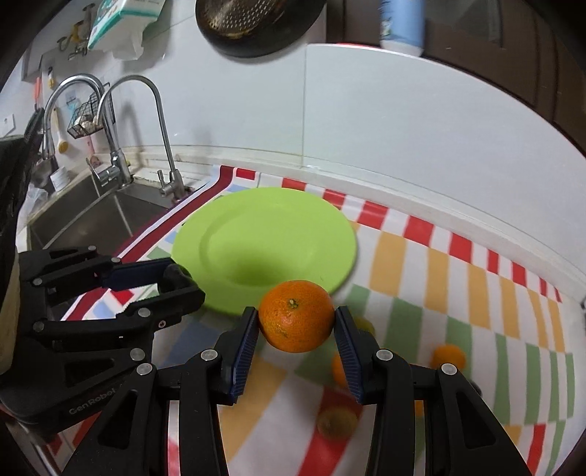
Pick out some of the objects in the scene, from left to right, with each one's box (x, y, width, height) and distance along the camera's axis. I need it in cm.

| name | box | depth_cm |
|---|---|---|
| metal faucet | [42, 74, 91, 112] | 43.3 |
| metal faucet | [97, 75, 90, 126] | 36.9 |
| green plate | [171, 187, 186, 128] | 26.9 |

